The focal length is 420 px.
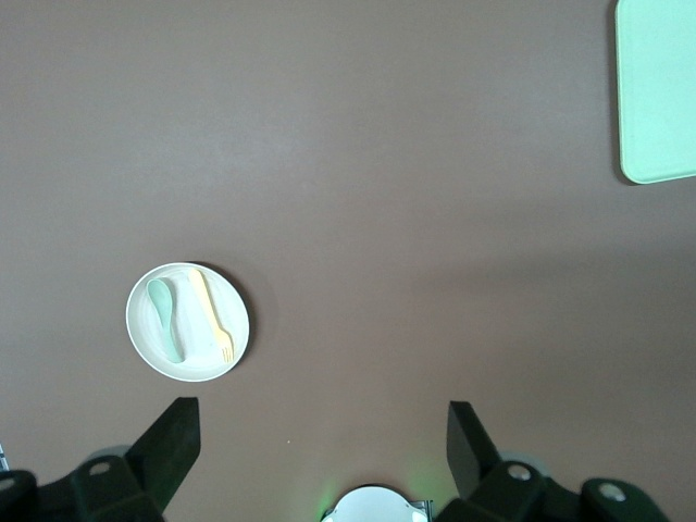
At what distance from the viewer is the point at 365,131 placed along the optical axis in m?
0.608

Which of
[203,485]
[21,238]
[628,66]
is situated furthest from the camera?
[203,485]

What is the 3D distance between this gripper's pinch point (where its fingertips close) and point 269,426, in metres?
0.606

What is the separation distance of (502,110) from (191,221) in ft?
1.602

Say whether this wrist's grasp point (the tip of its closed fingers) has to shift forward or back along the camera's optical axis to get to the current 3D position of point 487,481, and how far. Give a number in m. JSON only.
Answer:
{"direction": "back", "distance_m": 0.058}

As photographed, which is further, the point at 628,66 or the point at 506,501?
the point at 628,66

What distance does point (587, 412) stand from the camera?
2.234ft

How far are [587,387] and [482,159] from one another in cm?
40.4

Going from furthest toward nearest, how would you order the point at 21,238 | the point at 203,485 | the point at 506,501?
the point at 203,485
the point at 21,238
the point at 506,501

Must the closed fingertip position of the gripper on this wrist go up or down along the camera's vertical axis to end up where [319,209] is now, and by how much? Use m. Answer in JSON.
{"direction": "up", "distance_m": 0.147}

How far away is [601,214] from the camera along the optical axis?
2.021 ft

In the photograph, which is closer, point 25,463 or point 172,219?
point 172,219

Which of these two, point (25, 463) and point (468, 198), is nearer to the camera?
point (468, 198)

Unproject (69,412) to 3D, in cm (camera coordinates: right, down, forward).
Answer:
(-49.4, 25.7, 73.0)

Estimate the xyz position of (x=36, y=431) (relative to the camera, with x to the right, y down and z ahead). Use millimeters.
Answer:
(-558, 293, 741)

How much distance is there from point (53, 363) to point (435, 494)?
27.29 inches

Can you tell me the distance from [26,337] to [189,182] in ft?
1.301

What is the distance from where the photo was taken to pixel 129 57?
60.3cm

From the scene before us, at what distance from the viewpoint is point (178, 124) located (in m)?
0.619

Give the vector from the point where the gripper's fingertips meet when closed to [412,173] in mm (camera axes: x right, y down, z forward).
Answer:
(100, -197, 454)

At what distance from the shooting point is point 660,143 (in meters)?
0.588

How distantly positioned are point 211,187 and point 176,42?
20.7 centimetres

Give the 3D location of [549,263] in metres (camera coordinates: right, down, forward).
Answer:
(0.300, -0.003, 0.635)

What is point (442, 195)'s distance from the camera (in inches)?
24.49

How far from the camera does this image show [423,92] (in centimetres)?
59.4

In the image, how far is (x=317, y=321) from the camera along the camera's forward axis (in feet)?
2.207

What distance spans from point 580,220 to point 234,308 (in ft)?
1.789
